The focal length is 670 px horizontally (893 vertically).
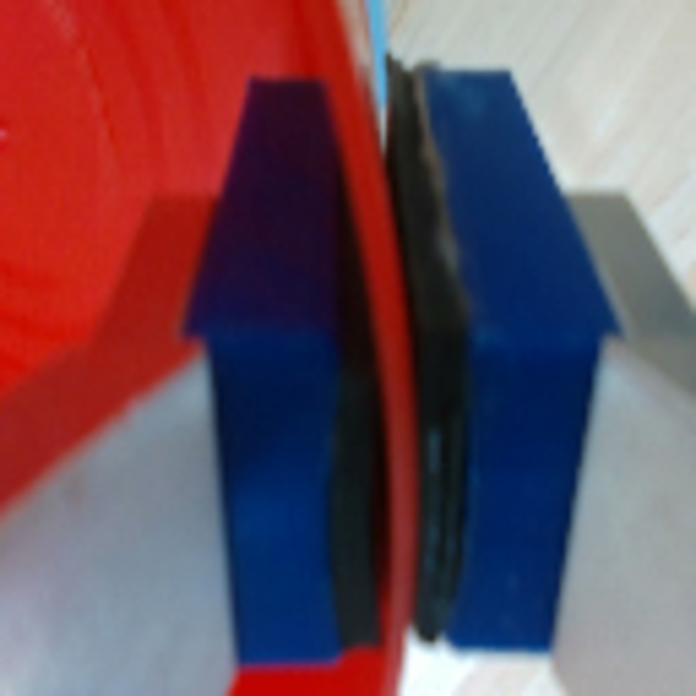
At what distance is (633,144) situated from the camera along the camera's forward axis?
33.5cm

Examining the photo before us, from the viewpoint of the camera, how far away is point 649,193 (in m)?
0.341

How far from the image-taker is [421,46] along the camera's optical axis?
317 millimetres

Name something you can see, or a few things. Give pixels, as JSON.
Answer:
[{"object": "bowl", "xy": [138, 247]}]

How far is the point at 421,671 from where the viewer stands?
1.306 ft

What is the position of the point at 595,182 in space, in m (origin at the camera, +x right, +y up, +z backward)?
(0.123, 0.061, -0.338)

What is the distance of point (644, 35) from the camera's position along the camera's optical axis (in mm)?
322

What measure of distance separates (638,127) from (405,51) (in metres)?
0.119

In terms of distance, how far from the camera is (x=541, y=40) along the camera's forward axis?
32.0 cm

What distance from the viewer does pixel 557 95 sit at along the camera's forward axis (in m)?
0.326

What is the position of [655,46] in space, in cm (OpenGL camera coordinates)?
(14.7, 10.7, -32.4)

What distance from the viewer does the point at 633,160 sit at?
0.336 meters
